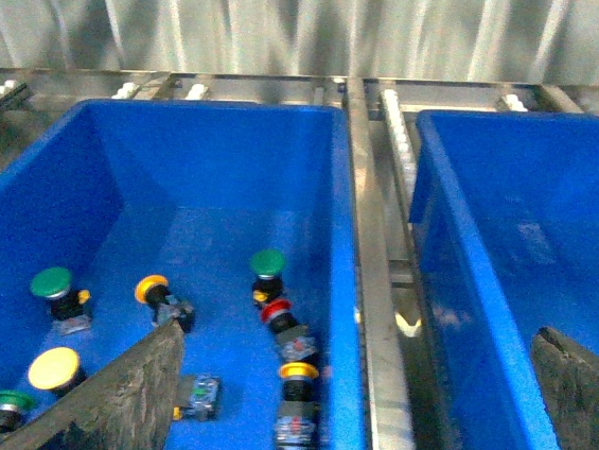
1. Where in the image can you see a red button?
(279, 314)
